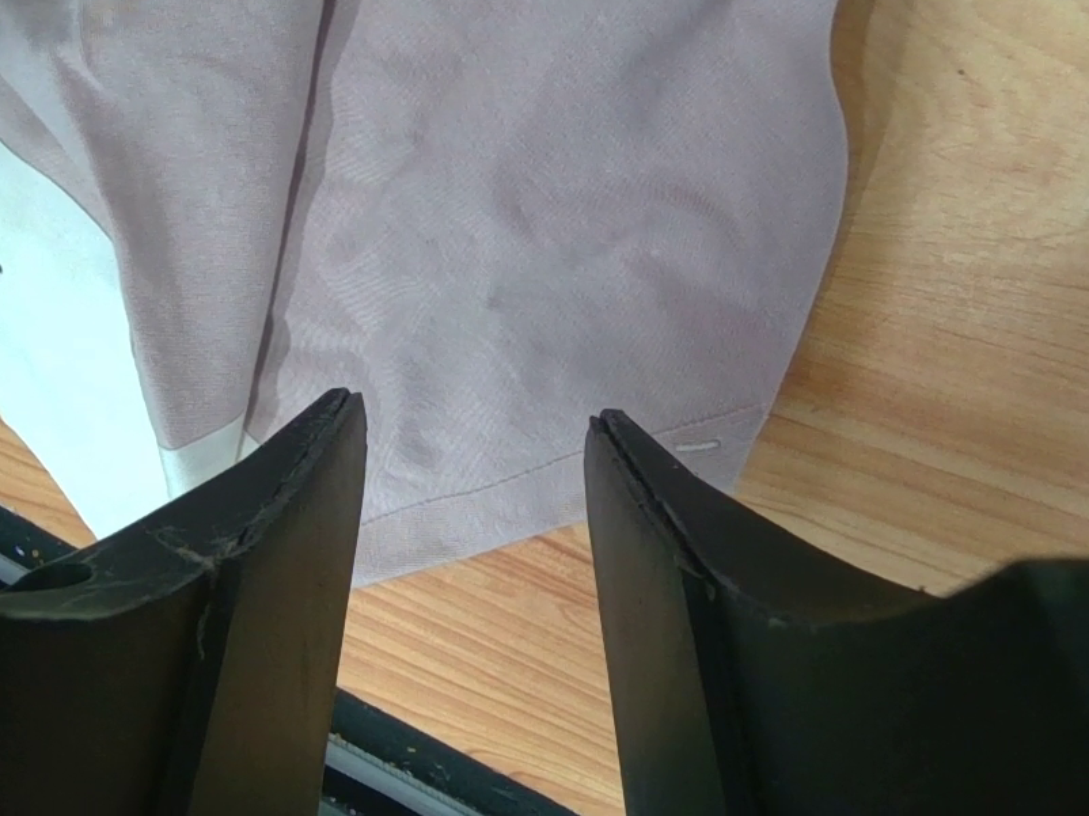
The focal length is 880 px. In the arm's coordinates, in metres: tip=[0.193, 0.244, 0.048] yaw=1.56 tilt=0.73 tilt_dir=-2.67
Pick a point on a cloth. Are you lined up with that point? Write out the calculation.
Cloth: pixel (380, 132)
Spot straight below the gripper: (542, 365)
Offset right in the picture ≈ -0.036 m
Offset up in the picture ≈ 0.047 m
Picture right, in the arm's axes = (cos(yaw), sin(yaw)) = (cos(1.56), sin(1.56)) = (0.011, 1.000)
Picture up, in the arm's axes = (-sin(yaw), cos(yaw)) = (-1.000, 0.011)
Move = offset right · picture right + offset up · picture up = -0.036 · (0.011, 1.000) + 0.047 · (-1.000, 0.011) = (-0.047, -0.035) m
Target = tip + move = (0.193, 0.244) + (-0.047, -0.035) = (0.146, 0.209) m
Distance to move = √((-0.047)² + (-0.035)²) = 0.059 m
Lined up (within 0.02 m)? 0.059 ≥ 0.02, so no
